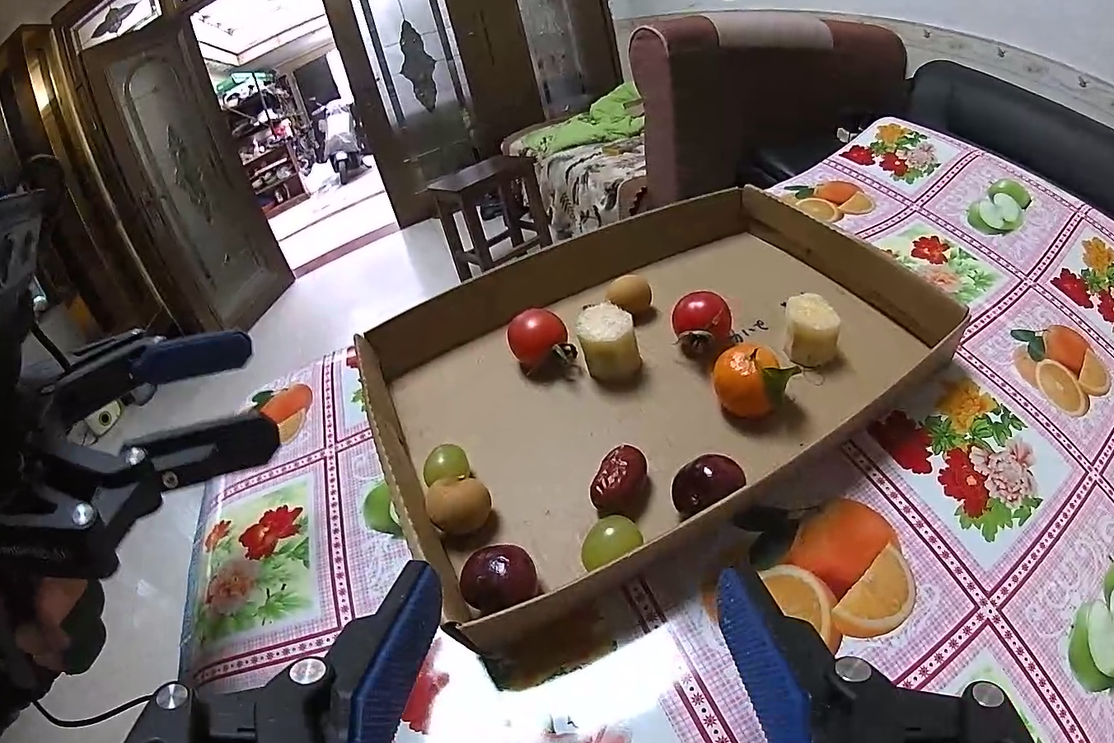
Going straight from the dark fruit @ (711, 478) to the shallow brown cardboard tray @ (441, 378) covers 18.3 cm.
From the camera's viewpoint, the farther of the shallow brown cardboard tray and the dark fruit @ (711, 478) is the shallow brown cardboard tray.
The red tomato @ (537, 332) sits 26.8 cm from the camera.
